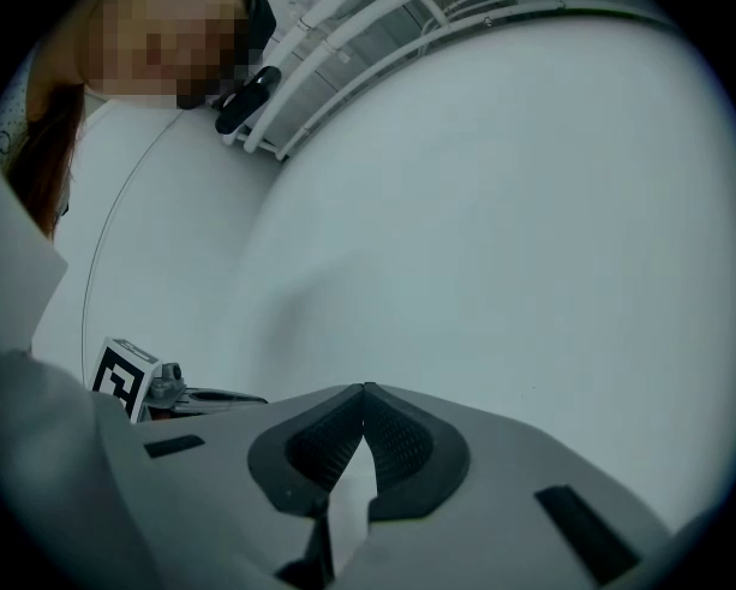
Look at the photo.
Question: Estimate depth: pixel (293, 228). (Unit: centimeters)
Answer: Its depth is about 41.3 centimeters.

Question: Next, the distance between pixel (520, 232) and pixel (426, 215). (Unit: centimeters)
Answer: 9.0 centimeters or so.

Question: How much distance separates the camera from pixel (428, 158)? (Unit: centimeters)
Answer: 19.4 centimeters from the camera.

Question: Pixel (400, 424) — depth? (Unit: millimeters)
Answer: Estimated at 68 millimeters.

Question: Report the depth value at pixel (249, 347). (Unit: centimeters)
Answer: Depth: 38.9 centimeters.

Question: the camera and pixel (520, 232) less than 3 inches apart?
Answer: No.

